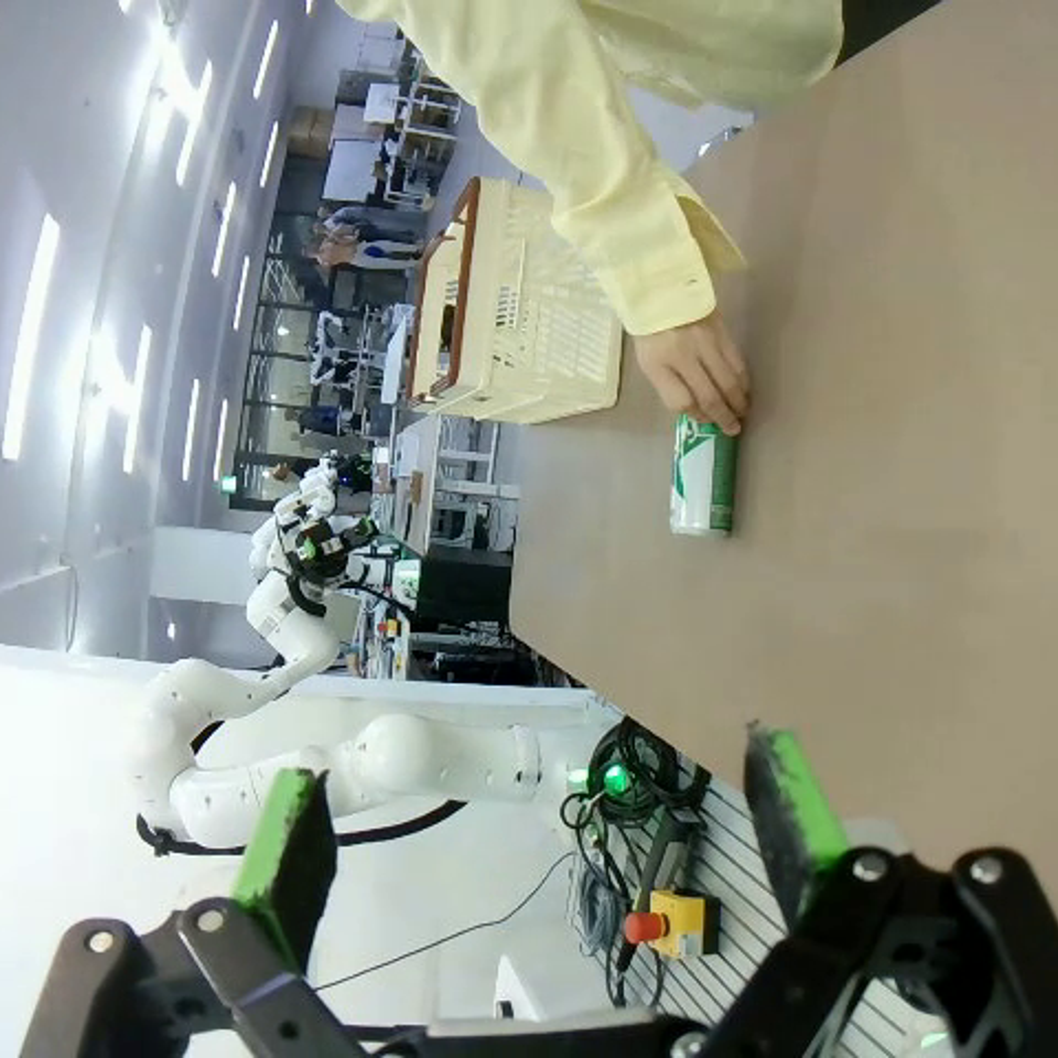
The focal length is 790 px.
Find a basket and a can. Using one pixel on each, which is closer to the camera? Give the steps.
Basket: pixel (519, 331), depth ~ 88.7 cm
Can: pixel (706, 452), depth ~ 66.1 cm
Compare the depths: 66.1 < 88.7
Closer to the camera: can
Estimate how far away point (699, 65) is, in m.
0.687
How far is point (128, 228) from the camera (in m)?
3.921
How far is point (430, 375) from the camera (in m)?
1.128
